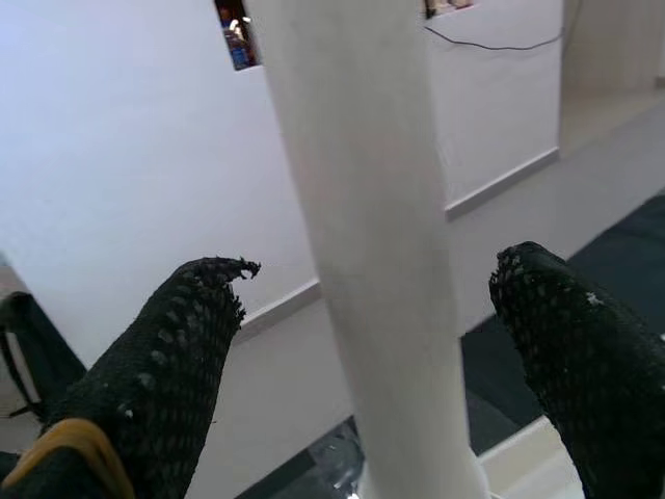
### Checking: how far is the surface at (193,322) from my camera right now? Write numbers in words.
Eight centimetres.

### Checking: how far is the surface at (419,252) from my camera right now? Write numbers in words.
Nine centimetres.

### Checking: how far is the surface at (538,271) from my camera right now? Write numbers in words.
Eight centimetres.

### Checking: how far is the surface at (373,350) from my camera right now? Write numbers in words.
Ten centimetres.

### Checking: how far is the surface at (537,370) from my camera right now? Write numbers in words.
Eight centimetres.

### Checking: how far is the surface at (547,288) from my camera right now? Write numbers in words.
Eight centimetres.

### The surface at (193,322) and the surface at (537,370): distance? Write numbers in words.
Six centimetres.

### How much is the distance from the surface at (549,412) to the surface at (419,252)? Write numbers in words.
Four centimetres.

